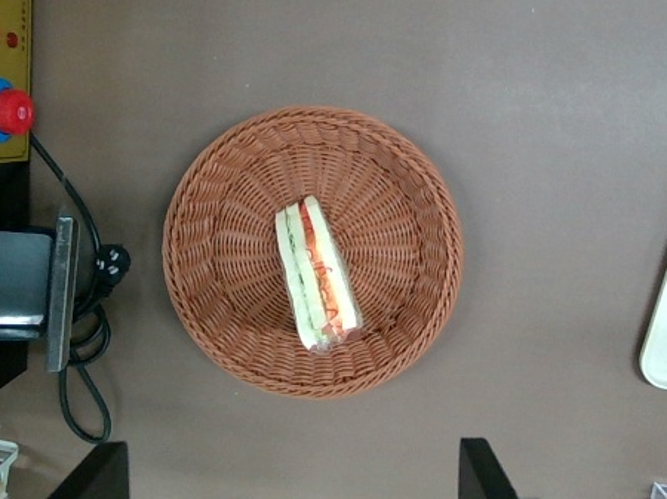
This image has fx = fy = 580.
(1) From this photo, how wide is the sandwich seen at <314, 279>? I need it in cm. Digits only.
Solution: 5.5
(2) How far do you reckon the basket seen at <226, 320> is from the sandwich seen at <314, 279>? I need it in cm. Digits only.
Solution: 13.3
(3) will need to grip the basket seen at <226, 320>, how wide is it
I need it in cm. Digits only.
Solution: 29.0
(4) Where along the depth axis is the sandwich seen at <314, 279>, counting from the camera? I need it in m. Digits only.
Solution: 0.518
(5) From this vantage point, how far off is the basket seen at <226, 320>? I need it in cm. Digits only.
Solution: 59.0
